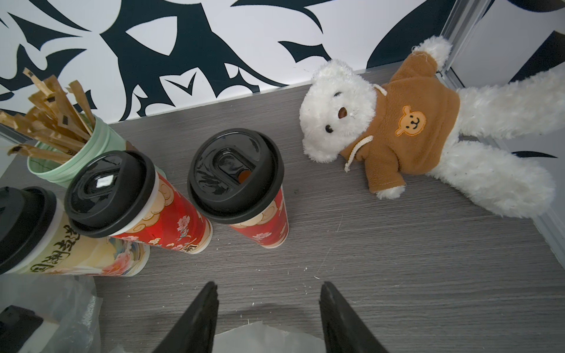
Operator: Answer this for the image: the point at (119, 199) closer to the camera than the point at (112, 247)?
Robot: yes
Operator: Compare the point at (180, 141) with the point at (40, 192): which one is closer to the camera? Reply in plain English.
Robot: The nearer to the camera, of the point at (180, 141) and the point at (40, 192), is the point at (40, 192).
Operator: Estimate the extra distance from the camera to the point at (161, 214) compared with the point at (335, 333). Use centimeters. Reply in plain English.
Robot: In this image, the point at (161, 214) is behind the point at (335, 333) by roughly 14.1cm.
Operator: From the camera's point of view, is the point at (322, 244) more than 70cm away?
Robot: no
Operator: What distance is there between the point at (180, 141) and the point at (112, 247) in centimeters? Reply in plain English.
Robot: Measured point to point, the point at (180, 141) and the point at (112, 247) are 26.1cm apart.
